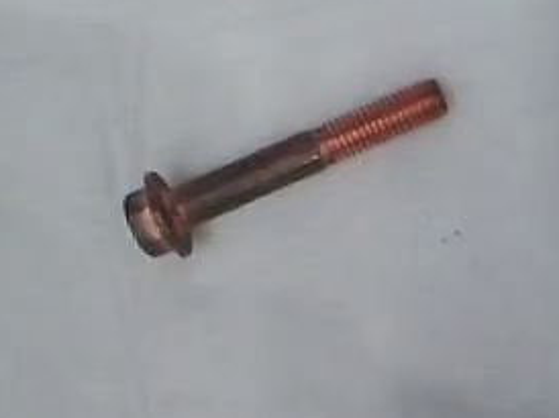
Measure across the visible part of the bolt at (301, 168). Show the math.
Physical size ≈ 7.3 cm
Endpoints: (130, 227), (427, 126)
Size in the image = √((427 − 130)² + (227 − 126)²) = 314 px
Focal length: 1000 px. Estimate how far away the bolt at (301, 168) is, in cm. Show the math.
Depth = focal length × physical size ÷ size in the image = 1000 × 7.3 ÷ 314 = 23.2 cm
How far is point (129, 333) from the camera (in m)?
0.245
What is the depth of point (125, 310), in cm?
24.6
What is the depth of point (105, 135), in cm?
25.2
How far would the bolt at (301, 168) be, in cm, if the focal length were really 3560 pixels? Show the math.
Depth = focal length × physical size ÷ size in the image = 3560 × 7.3 ÷ 314 = 82.8 cm
